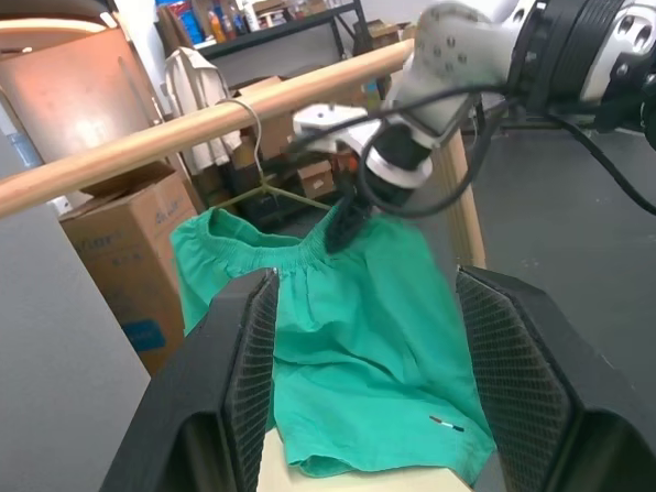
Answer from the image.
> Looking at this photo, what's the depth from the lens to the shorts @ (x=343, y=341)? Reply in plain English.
Measured from the camera, the shorts @ (x=343, y=341) is 40.5 centimetres away.
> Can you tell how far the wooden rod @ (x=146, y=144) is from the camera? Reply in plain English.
The distance between the lens and the wooden rod @ (x=146, y=144) is 34.0 centimetres.
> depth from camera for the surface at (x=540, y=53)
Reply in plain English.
Seen from the camera, the surface at (x=540, y=53) lies at a depth of 24.0 centimetres.
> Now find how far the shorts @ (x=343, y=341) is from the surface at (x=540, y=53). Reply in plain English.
The 3D distance between the surface at (x=540, y=53) and the shorts @ (x=343, y=341) comes to 27.8 centimetres.
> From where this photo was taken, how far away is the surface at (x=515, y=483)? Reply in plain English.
In this image, the depth of the surface at (x=515, y=483) is roughly 7.6 centimetres.
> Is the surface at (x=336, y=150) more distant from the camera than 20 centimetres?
yes
